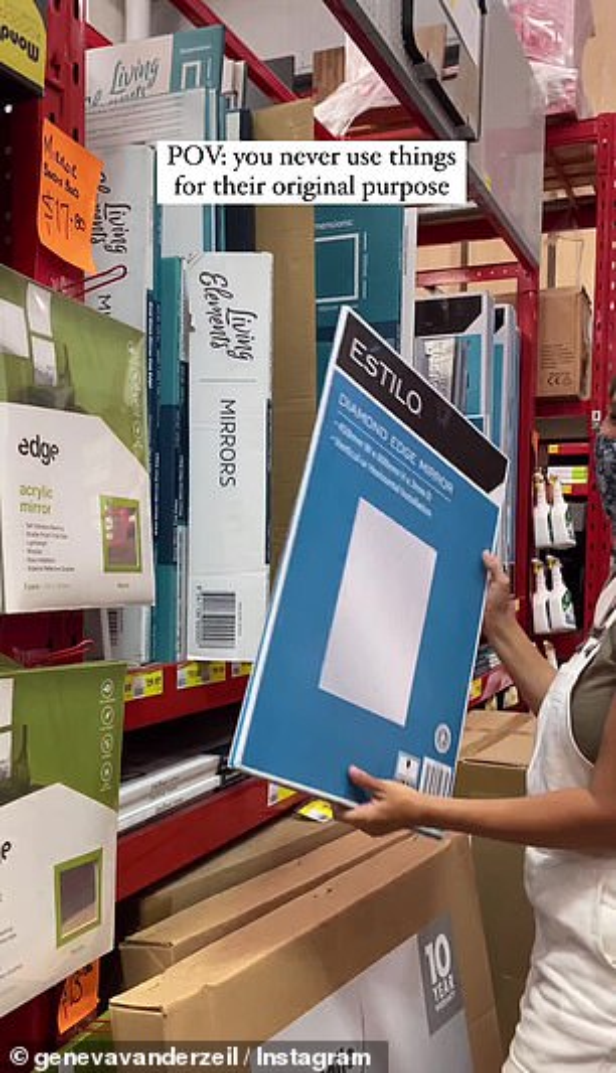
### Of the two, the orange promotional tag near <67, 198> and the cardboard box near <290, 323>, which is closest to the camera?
orange promotional tag

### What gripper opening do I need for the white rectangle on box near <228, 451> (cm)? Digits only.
10.7

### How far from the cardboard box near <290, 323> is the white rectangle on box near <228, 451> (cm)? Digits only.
27.6

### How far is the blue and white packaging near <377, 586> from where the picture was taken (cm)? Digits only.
198.4

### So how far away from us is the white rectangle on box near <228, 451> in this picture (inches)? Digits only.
86.5

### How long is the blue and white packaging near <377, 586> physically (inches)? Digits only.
21.7

